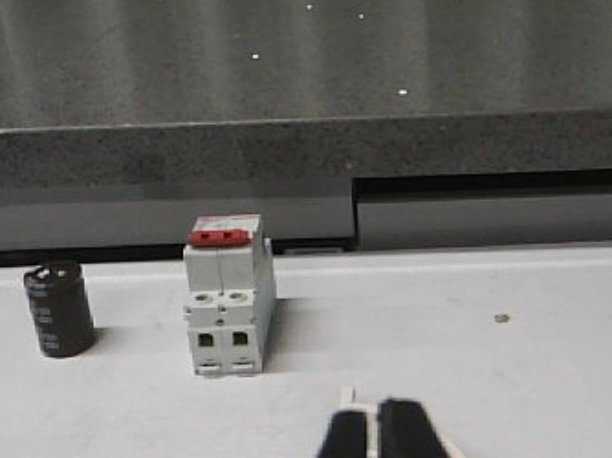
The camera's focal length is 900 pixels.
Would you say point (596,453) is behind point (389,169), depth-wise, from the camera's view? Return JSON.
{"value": false}
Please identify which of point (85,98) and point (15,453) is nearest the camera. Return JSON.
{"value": "point (15,453)"}
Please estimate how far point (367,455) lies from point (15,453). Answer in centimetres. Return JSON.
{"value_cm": 37.1}
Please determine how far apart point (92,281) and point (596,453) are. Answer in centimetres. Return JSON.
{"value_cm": 33.3}
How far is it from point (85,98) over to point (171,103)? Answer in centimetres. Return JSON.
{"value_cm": 6.4}
